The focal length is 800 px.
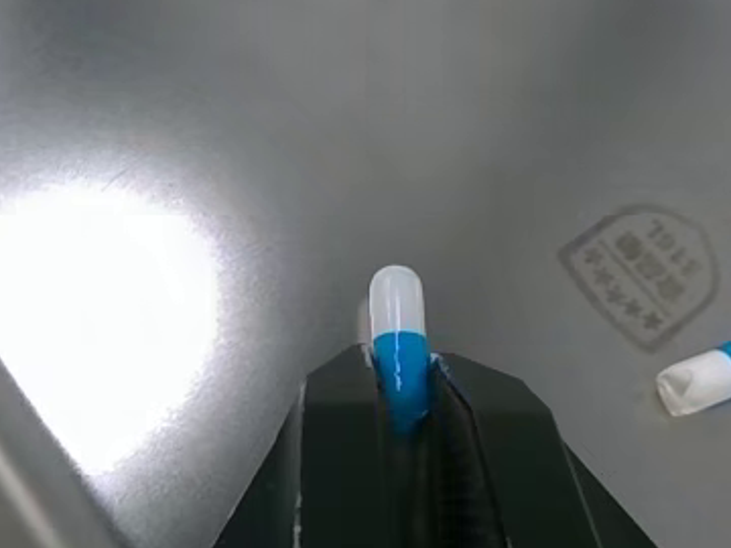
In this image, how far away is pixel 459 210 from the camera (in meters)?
0.122

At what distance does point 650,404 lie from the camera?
11.3 centimetres

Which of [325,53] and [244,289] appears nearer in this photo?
[244,289]

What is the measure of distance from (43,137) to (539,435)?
83mm

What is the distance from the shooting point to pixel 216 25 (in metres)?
0.129

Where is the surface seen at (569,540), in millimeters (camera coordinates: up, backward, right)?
(-22, -65, 17)

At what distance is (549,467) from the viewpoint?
72mm

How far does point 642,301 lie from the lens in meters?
0.121

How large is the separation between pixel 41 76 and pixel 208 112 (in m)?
0.026

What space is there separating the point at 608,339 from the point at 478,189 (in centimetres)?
3.0

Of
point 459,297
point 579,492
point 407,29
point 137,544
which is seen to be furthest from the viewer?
point 407,29

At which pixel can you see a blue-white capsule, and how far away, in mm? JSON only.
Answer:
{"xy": [394, 301], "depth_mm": 107}

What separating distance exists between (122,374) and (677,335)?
8.1 centimetres

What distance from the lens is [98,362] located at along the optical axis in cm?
10.2

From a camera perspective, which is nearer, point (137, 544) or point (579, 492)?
point (579, 492)

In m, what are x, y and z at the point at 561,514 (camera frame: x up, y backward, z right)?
(-0.021, -0.067, 0.017)

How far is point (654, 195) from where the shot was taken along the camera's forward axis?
5.13 inches

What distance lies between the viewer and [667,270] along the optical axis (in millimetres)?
124
